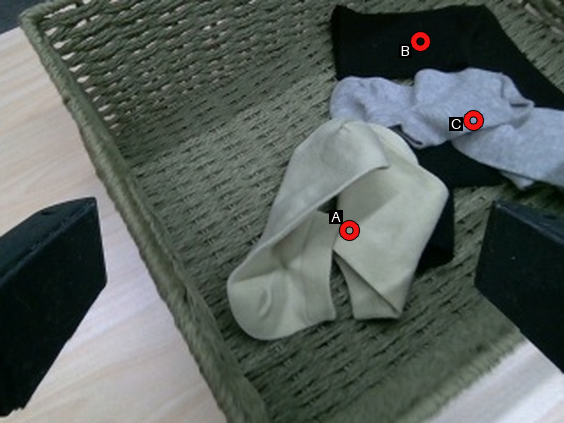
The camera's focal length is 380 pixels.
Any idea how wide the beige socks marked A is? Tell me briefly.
About 10.0 cm.

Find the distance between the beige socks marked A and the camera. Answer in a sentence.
It's 24.5 cm away.

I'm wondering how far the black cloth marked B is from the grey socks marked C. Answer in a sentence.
The distance is about 10.2 cm.

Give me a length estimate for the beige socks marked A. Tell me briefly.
14.8 cm end to end.

